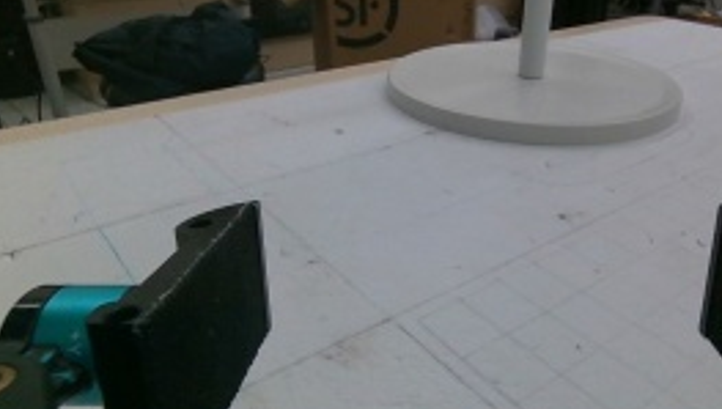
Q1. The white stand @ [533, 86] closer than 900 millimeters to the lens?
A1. yes

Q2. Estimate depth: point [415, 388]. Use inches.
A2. about 7.2 inches

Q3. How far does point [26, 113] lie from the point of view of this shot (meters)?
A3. about 2.222 meters

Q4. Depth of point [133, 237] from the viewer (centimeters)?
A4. about 27.0 centimeters

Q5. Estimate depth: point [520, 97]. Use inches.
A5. about 15.3 inches

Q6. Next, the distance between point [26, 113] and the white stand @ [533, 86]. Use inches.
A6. about 87.9 inches

